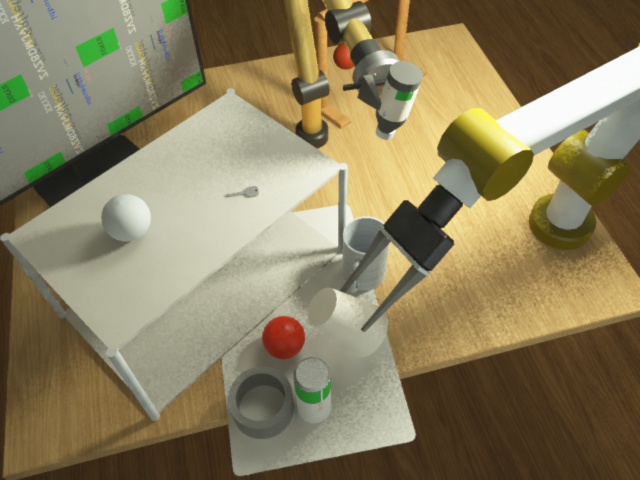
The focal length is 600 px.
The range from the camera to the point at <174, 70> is 122.9 cm.
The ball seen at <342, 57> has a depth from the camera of 128.8 cm.
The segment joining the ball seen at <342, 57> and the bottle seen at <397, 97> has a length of 46.4 cm.
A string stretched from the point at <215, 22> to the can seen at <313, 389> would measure 244.4 cm.
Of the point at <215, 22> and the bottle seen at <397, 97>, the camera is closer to the bottle seen at <397, 97>.
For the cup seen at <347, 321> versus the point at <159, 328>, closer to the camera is the cup seen at <347, 321>.
